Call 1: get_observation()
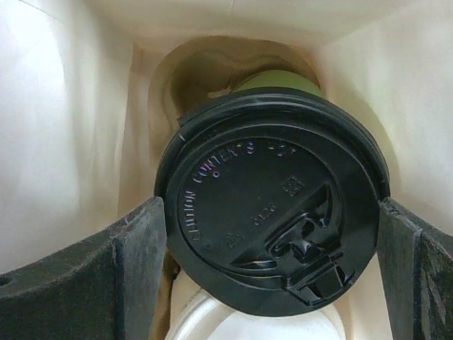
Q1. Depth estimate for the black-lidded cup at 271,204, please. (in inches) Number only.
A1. 5.8

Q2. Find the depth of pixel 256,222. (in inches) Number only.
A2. 5.9

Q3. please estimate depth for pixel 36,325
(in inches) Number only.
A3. 2.7

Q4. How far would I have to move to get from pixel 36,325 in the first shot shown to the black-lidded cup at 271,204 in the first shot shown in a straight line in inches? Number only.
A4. 3.5

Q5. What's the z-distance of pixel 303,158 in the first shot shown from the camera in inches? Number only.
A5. 5.5

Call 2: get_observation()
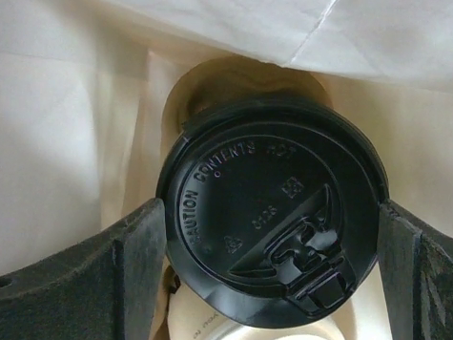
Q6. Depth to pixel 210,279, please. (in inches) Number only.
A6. 6.1

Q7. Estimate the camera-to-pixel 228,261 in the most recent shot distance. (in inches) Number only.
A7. 6.1

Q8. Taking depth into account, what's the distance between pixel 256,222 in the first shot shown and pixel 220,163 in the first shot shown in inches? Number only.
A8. 1.0

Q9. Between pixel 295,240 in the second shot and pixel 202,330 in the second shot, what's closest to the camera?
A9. pixel 295,240 in the second shot

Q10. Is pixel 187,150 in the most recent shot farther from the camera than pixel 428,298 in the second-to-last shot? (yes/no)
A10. yes

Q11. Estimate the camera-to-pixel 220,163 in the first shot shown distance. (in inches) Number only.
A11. 5.6

